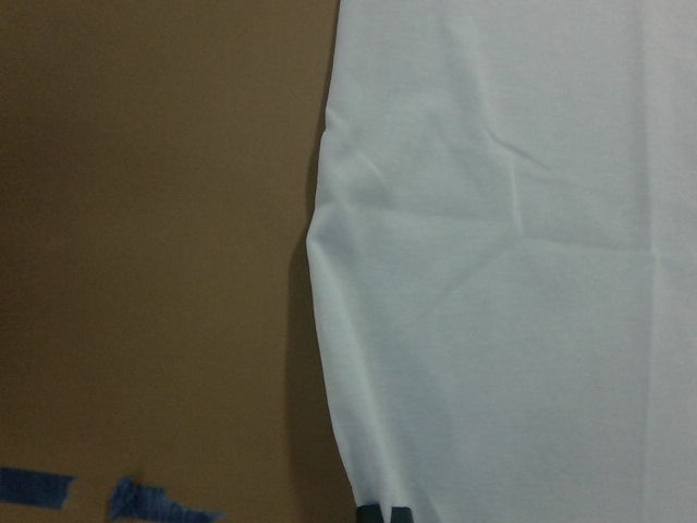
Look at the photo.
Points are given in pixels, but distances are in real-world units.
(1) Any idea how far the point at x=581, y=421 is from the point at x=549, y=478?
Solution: 24 mm
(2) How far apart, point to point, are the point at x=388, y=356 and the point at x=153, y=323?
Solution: 83 mm
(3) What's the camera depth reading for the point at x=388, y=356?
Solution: 182 mm
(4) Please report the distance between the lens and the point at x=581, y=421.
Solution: 187 mm
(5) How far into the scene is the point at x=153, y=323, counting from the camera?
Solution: 174 mm
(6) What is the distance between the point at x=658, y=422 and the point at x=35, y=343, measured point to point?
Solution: 225 mm
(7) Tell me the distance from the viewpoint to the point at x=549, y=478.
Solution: 181 mm
